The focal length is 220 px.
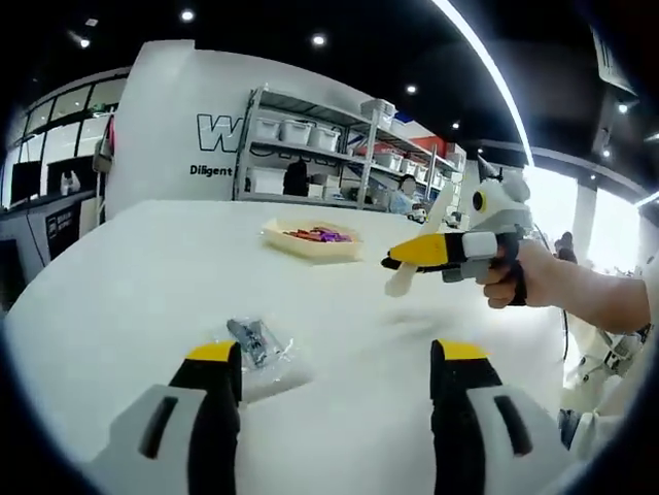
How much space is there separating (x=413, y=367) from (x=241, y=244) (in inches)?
13.62

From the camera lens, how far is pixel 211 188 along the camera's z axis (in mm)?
2209

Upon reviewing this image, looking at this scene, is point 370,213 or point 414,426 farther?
point 370,213

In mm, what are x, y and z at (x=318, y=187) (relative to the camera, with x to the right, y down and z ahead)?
(-189, -750, 2612)

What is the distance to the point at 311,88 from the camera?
242.5 centimetres

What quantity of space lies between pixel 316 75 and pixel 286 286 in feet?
10.827

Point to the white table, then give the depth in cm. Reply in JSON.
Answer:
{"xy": [154, 289], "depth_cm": 18.2}

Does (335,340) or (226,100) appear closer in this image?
(335,340)

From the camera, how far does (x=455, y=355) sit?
8.7 centimetres

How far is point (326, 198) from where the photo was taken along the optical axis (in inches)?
102.93

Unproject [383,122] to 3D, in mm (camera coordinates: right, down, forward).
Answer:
(684, -1734, 2591)

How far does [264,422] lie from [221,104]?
285.1 cm

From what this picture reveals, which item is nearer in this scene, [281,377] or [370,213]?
[281,377]

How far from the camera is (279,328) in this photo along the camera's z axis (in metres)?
0.181

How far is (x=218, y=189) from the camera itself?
2265 mm

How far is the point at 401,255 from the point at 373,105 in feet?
10.303

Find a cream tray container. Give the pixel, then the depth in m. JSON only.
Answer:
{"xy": [312, 242], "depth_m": 0.346}

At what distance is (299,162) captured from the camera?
2.502 meters

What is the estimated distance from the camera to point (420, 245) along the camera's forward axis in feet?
0.554
